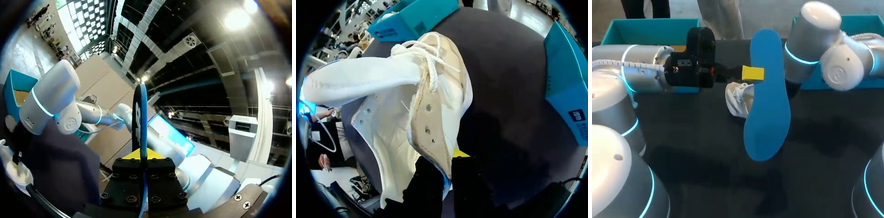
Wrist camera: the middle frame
Camera-to-spot at column 516, row 83 range?
A. 1.28 metres
B. 0.17 metres
C. 0.34 metres
D. 0.66 metres
B
Camera-to-spot at column 504, row 60 range?
A. 0.18 metres
B. 0.09 metres
C. 0.38 metres
A
Camera-to-spot at column 515, row 121 range?
A. 0.17 metres
B. 0.08 metres
A
Camera-to-spot at column 460, row 43 range?
A. 0.33 metres
B. 0.22 metres
B
Camera-to-spot at column 469, row 40 range?
A. 0.21 metres
B. 0.13 metres
C. 0.35 metres
A
Camera-to-spot at column 511, row 70 range?
A. 0.18 metres
B. 0.10 metres
C. 0.06 metres
A
i need the depth for the spot at column 409, row 37
A. 1.59 metres
B. 0.44 metres
C. 0.83 metres
D. 0.23 metres
D
